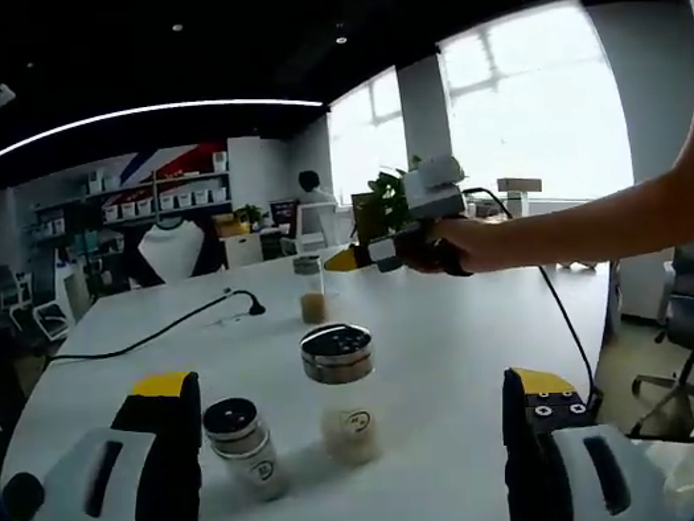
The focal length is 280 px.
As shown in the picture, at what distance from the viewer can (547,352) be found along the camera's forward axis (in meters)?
0.294

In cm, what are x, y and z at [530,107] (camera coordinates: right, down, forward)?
(154.9, -128.1, 170.5)

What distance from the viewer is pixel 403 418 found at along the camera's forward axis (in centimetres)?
24.7

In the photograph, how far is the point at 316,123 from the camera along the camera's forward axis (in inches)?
173.23

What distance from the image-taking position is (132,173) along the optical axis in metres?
3.787

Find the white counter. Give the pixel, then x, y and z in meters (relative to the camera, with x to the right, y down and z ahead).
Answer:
[451, 374], at (0.128, 0.142, 0.307)

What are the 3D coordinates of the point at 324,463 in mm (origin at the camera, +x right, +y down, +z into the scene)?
(-21, 180, 198)

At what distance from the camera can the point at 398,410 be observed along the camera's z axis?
0.261 meters

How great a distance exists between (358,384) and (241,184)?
517.6cm

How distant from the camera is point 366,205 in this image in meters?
1.045

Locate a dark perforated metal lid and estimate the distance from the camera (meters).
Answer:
(339,351), 0.179 meters

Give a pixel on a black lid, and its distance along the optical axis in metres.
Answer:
(231, 415), 0.156 metres

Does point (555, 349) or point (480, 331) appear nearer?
point (555, 349)

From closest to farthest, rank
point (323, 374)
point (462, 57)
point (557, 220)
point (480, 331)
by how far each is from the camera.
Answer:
point (323, 374) → point (557, 220) → point (480, 331) → point (462, 57)

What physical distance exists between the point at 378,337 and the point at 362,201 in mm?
838

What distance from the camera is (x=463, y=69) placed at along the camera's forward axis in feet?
6.872

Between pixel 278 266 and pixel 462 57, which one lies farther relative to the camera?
pixel 462 57

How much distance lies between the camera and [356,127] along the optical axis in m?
3.624

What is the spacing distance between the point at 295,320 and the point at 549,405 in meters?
0.502

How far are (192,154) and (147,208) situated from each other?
133.5 cm
